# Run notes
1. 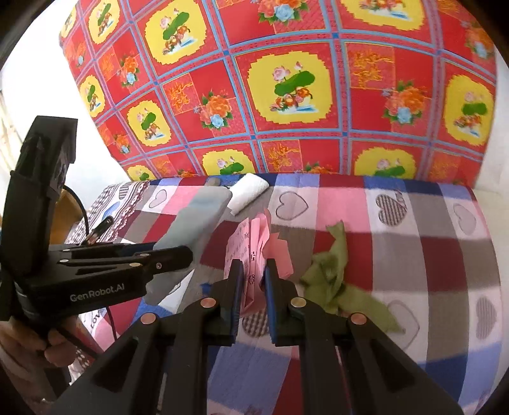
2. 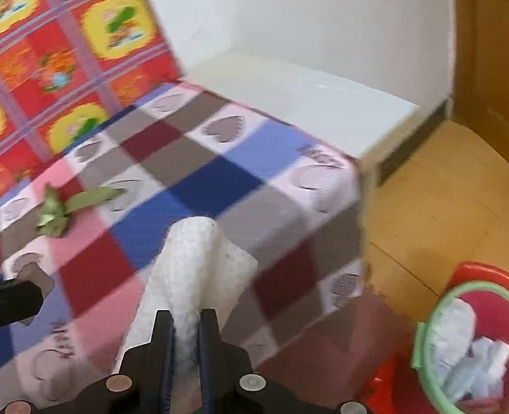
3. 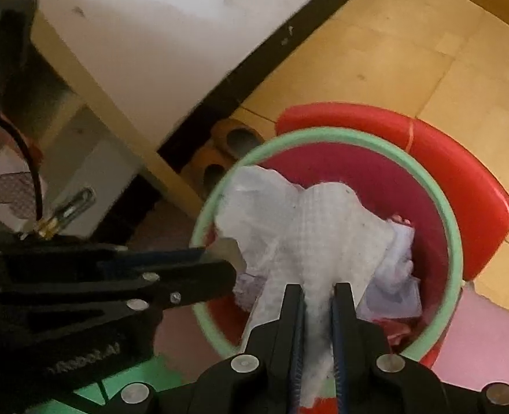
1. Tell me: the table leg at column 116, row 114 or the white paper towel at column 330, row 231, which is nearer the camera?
That's the white paper towel.
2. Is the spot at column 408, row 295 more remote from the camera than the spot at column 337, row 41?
No.
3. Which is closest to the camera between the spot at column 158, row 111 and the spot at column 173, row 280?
Should be the spot at column 173, row 280.
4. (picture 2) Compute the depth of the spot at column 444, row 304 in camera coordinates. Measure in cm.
It's about 44.5cm away.
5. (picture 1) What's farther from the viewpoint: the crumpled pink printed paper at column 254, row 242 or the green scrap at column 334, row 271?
The green scrap is further.
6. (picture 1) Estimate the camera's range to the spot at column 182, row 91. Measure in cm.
That's 26.6cm.
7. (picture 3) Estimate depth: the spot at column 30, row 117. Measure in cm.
Close to 34.8cm.
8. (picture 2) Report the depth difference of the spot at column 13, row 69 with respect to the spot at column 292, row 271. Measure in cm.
The gap is 5.6cm.
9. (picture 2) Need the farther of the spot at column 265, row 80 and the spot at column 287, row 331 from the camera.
Looks like the spot at column 265, row 80.
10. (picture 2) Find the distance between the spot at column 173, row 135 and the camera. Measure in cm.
Depth: 41.4cm.
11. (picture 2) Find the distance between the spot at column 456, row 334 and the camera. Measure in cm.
41.6cm.
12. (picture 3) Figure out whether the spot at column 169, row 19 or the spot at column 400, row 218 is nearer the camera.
The spot at column 400, row 218 is closer.
